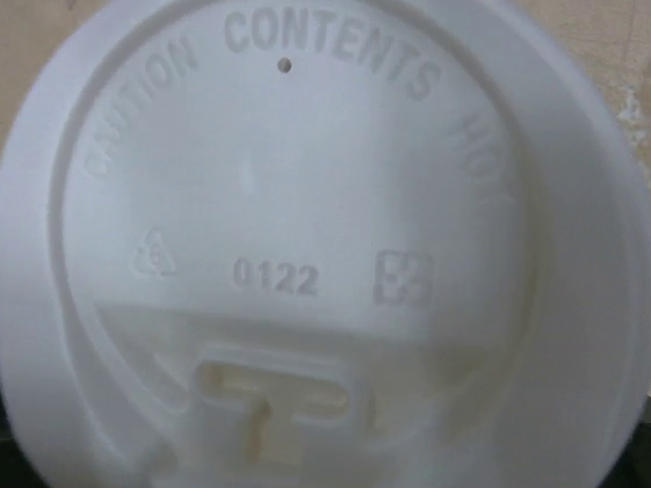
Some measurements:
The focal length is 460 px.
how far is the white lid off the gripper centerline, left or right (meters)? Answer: left: 0.003
